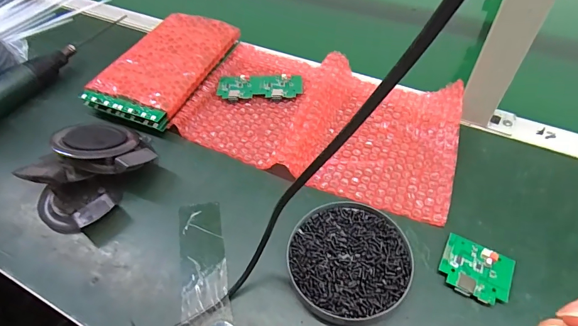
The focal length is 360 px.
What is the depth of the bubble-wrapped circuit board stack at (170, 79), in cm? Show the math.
Endpoints: (81, 98), (239, 30)
Real size ≈ 24.9 cm
Size in the image = √((239 − 81)² + (98 − 30)²) = 172 px
Distance = focal length × real size / size in the image = 360 × 24.9 / 172 = 52.1 cm
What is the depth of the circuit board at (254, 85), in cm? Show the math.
Endpoints: (216, 88), (303, 85)
Real size ≈ 12.1 cm
Size in the image = √((303 − 216)² + (88 − 85)²) = 87 px
Distance = focal length × real size / size in the image = 360 × 12.1 / 87 = 50.1 cm
